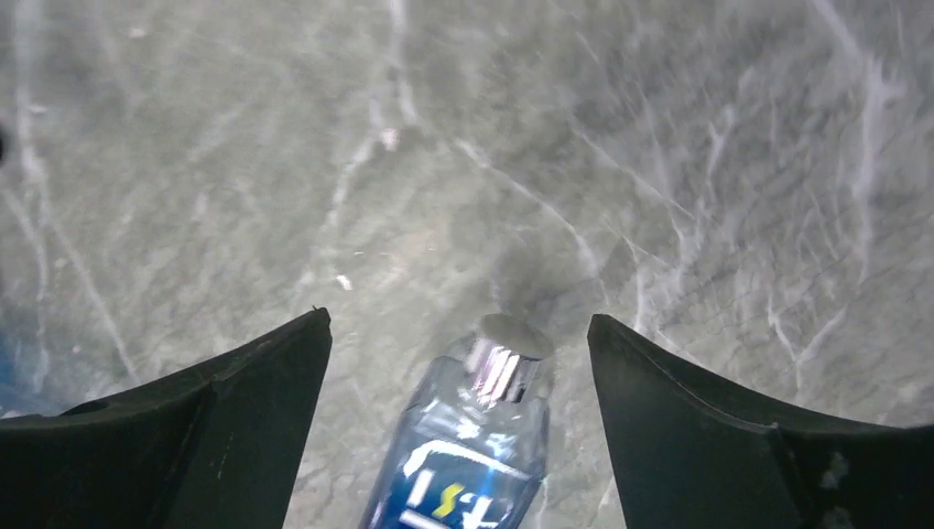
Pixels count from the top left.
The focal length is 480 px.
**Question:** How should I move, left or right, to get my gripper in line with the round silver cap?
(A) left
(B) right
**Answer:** B

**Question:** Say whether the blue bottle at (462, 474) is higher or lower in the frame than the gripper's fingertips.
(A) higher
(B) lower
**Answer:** B

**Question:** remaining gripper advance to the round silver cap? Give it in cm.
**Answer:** 0.6 centimetres

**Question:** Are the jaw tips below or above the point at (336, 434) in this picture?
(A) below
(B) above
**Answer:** B

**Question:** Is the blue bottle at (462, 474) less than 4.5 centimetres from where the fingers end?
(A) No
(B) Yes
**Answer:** A

